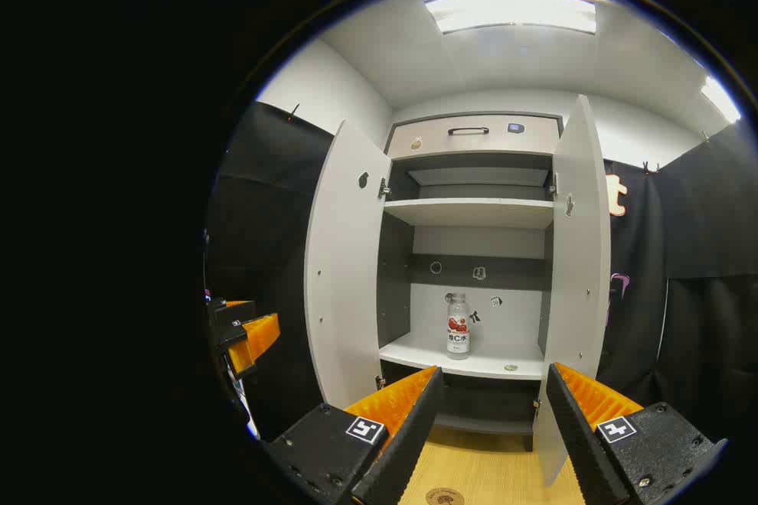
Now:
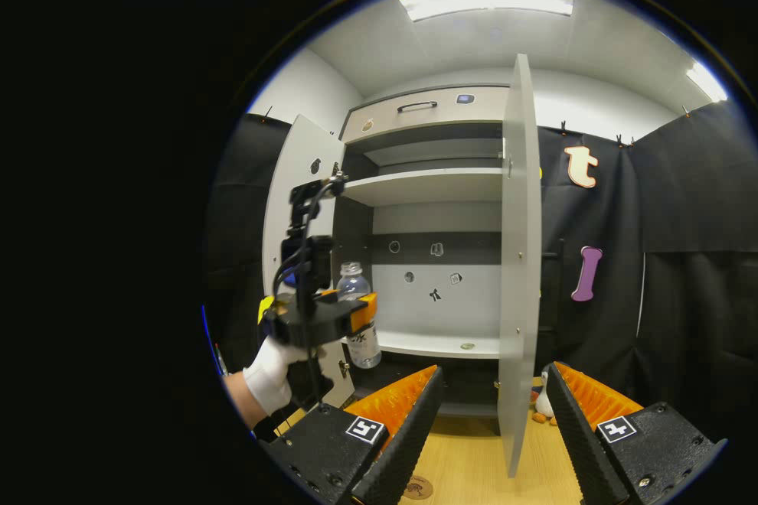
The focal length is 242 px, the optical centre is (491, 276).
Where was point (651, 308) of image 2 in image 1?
[672, 332]
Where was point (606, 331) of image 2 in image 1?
[628, 355]
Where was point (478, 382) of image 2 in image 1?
[517, 402]
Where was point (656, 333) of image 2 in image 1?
[676, 356]
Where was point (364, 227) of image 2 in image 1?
[405, 246]
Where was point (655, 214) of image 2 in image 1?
[678, 241]
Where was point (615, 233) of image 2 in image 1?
[642, 260]
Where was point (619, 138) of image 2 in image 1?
[645, 165]
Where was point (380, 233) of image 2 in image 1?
[420, 253]
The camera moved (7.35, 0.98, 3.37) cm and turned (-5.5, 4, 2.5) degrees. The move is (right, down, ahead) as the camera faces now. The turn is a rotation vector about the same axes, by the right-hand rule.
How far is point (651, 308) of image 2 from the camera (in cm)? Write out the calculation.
Same point in image 1: (672, 332)
Lens distortion: too large to triangulate
Estimated depth ≈ 108.3 cm
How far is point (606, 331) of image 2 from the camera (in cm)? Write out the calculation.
Same point in image 1: (628, 355)
Lens distortion: too large to triangulate
Estimated depth ≈ 112.7 cm
